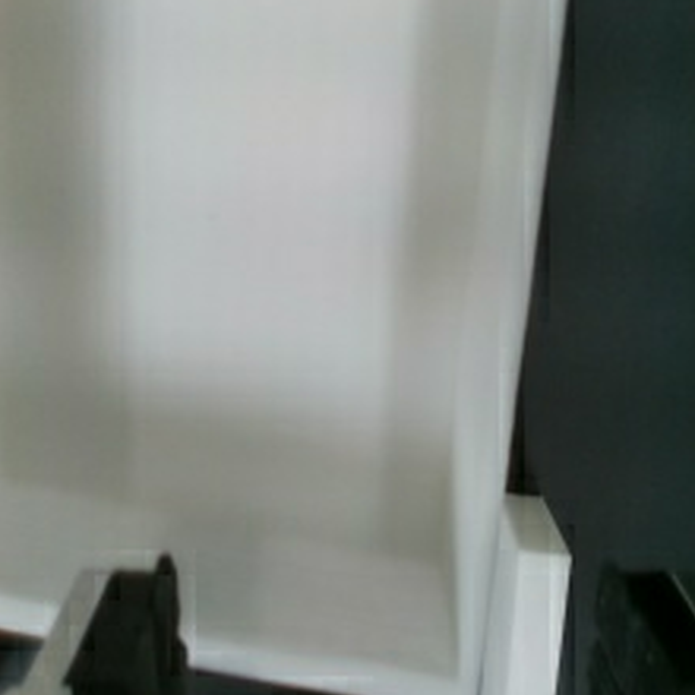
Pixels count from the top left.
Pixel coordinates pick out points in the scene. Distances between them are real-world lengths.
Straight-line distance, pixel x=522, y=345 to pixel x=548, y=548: 4.8 cm.
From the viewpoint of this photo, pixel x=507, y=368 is 21.4 cm away.
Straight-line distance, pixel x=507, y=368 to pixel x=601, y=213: 5.2 cm.
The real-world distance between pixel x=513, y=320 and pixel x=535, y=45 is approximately 6.2 cm.
